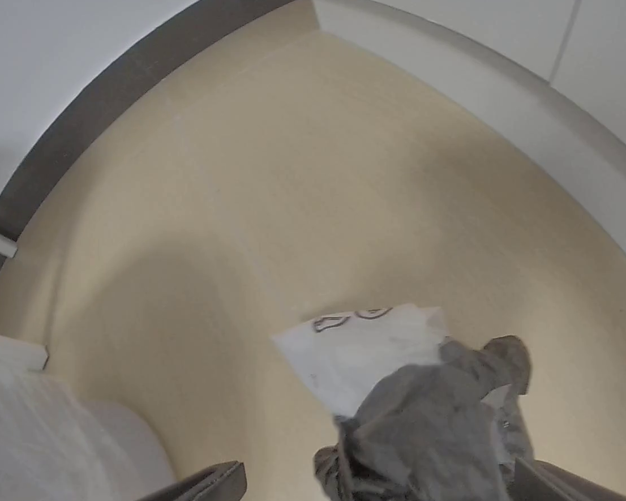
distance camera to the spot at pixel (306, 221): 274 millimetres
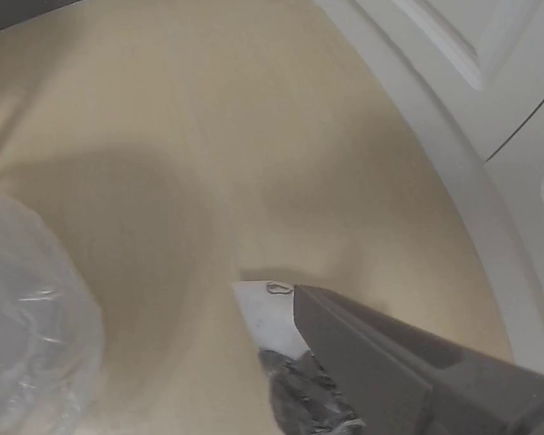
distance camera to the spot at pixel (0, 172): 360 millimetres
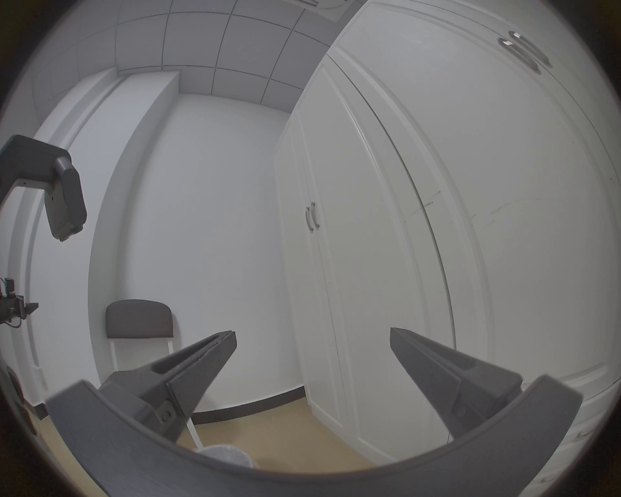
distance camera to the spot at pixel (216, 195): 1080 millimetres
